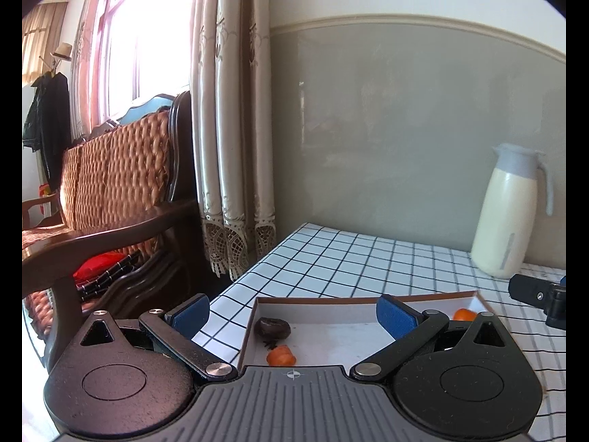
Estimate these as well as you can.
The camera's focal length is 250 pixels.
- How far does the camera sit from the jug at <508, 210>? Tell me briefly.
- It's 14.1 inches away.
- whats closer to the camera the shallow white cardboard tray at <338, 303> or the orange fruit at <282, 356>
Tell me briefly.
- The closer one is the orange fruit.
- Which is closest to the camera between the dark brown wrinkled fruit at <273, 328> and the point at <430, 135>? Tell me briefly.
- The dark brown wrinkled fruit at <273, 328> is nearer the lens.
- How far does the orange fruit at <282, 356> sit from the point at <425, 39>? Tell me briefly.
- About 26.5 inches, straight-line.
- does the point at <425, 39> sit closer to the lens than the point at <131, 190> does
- Yes
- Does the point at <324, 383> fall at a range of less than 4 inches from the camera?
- Yes
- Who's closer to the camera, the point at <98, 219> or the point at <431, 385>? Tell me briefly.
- The point at <431, 385> is nearer.
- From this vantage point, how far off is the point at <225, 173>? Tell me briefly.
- About 22.7 inches.
